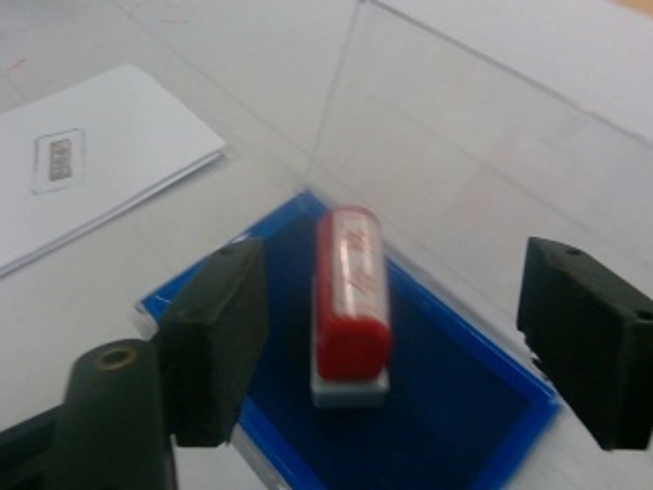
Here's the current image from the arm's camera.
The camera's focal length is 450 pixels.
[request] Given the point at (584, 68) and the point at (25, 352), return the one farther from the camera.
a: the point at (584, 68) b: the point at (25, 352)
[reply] a
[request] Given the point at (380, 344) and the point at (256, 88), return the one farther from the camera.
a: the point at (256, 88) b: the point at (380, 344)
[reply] a
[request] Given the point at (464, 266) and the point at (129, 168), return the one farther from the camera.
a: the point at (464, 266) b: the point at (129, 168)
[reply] b
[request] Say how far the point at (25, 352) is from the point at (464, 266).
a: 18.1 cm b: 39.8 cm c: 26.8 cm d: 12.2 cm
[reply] a
